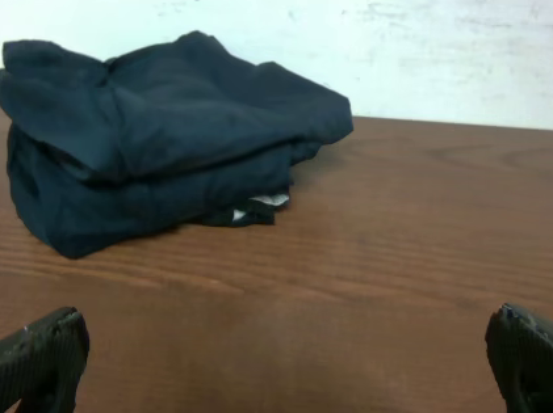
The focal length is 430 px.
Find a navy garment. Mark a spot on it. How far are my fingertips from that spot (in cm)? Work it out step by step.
Where the fingertips would meet: pixel (285, 328), depth ≈ 9.5 cm
Navy garment: pixel (164, 131), depth ≈ 29.6 cm
Forward = object depth − fingertip depth = 29.6 − 9.5 = 20.1 cm
Right of the fingertips ≈ -8.5 cm
Down from the fingertips ≈ -6.5 cm
Distance = √(forward² + right² + down²) = √(20.1² + (-8.5)² + (-6.5)²) = 22.8 cm
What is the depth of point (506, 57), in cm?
56.6
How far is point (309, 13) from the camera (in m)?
0.549
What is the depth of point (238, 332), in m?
0.292
